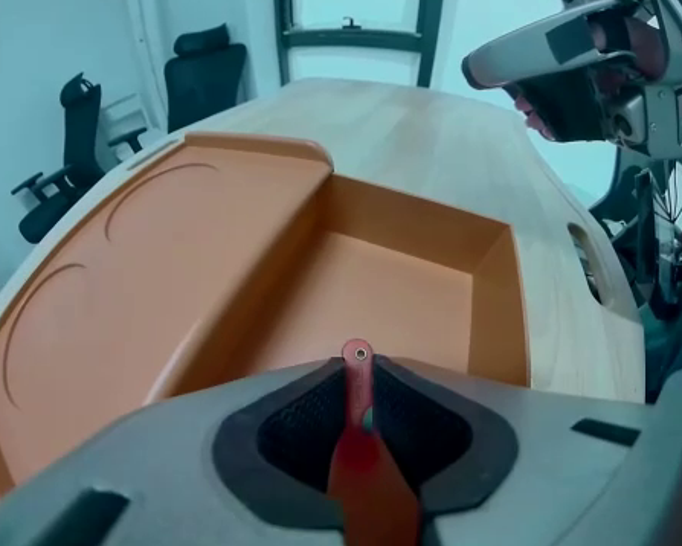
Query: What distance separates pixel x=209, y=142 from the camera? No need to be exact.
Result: Around 15 centimetres
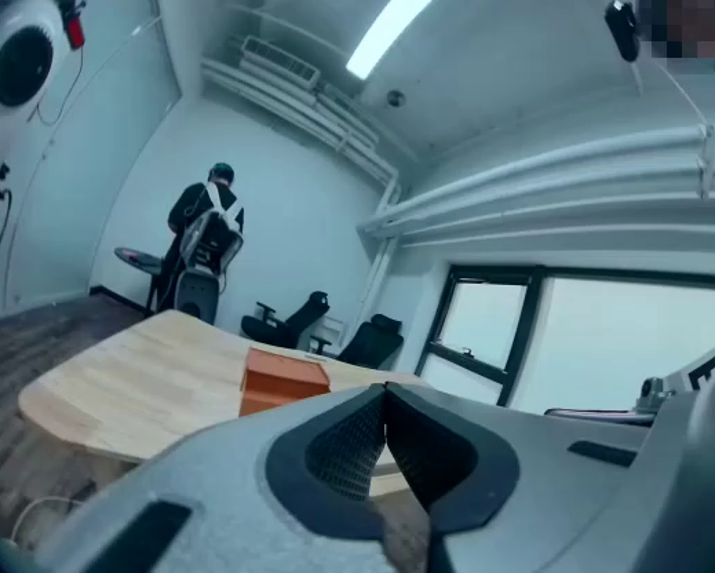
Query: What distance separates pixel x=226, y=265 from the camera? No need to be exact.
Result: Around 134 centimetres
